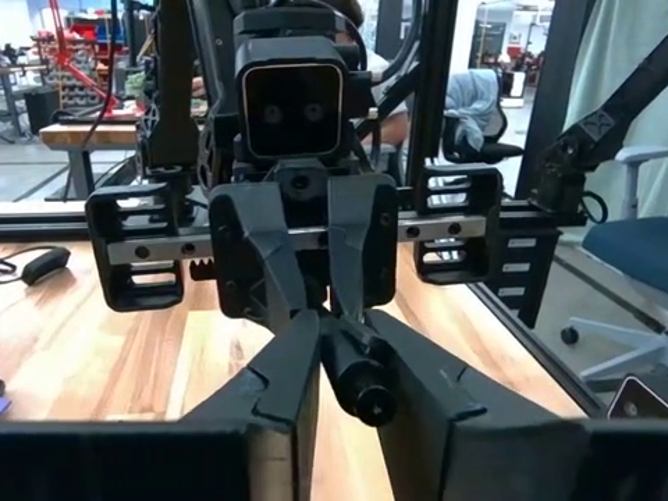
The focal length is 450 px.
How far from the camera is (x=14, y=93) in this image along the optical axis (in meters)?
4.755

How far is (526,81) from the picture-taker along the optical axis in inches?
177.81

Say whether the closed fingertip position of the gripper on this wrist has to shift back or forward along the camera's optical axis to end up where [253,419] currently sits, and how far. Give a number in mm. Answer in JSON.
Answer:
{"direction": "back", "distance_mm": 53}

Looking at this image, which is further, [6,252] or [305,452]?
[6,252]

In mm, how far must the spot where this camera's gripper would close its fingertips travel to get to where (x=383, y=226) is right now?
72

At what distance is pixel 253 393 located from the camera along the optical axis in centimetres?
6.4

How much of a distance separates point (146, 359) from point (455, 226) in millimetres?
304

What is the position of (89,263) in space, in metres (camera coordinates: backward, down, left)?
(-0.543, 0.016, 0.305)

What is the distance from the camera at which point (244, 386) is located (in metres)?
0.067

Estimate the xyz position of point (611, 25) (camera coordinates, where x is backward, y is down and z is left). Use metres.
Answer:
(-2.417, -1.167, -1.437)

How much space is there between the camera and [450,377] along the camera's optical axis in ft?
0.235

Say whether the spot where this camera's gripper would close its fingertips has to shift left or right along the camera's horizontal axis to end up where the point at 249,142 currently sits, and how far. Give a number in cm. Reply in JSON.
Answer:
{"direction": "left", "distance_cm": 4.3}

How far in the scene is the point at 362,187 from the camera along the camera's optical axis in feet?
0.590

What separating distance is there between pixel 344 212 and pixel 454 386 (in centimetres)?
10.8

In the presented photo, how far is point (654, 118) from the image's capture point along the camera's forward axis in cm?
232.6

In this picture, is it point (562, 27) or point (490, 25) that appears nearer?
point (562, 27)

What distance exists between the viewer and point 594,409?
351 mm

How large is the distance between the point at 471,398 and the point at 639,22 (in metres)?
2.957

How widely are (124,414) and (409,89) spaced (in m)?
0.517

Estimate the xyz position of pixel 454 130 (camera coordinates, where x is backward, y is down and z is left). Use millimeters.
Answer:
(-3288, -862, -857)

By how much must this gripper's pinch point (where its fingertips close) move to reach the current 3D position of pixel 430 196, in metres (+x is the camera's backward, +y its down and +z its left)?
(-0.094, -0.044, -0.039)

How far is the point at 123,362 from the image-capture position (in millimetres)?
376

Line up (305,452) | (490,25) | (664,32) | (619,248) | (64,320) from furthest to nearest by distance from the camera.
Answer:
1. (490,25)
2. (664,32)
3. (619,248)
4. (64,320)
5. (305,452)

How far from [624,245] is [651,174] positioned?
58.0 centimetres

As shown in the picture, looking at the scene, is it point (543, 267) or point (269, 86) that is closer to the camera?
point (269, 86)

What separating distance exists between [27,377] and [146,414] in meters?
0.117

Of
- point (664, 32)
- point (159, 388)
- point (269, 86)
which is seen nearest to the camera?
point (269, 86)
